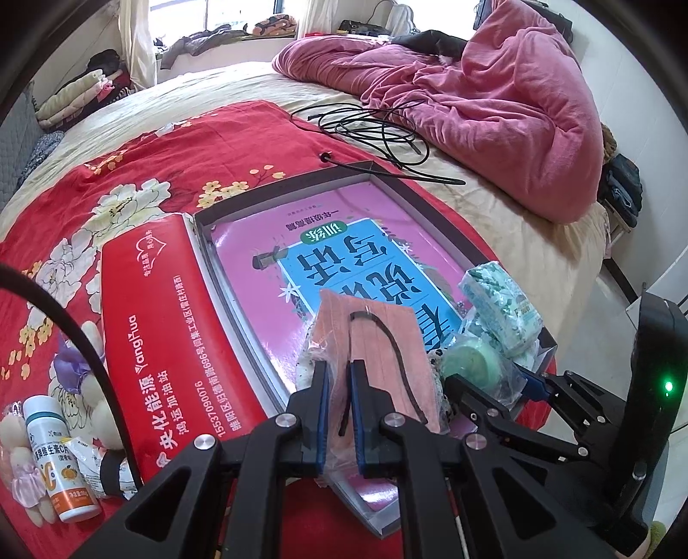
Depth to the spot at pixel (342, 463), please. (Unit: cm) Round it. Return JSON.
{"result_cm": 10}
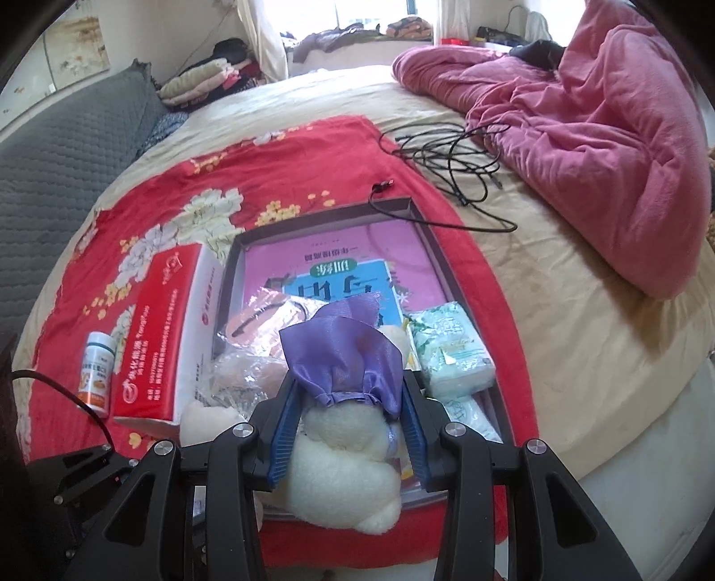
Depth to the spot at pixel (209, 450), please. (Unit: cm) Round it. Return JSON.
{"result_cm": 6}
